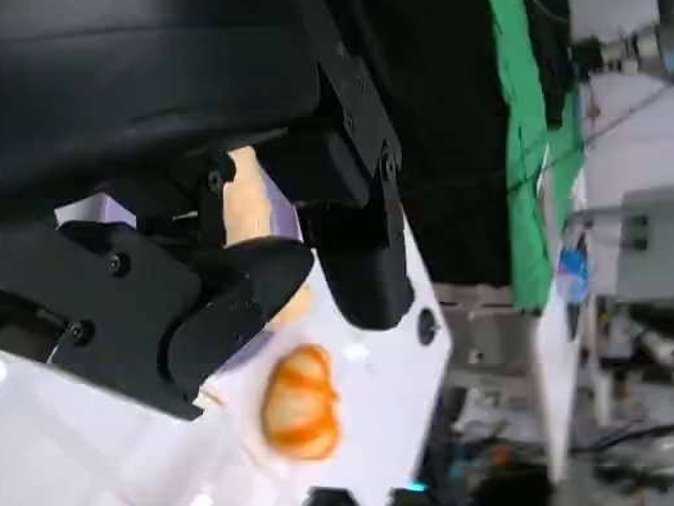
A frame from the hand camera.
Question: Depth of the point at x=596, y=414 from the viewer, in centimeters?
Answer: 161.2 centimeters

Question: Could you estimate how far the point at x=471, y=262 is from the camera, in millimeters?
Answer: 911 millimeters

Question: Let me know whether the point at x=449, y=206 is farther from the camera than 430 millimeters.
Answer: yes

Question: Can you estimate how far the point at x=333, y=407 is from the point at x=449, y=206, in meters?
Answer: 0.532 meters

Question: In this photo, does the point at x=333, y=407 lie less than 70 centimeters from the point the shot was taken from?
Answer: yes

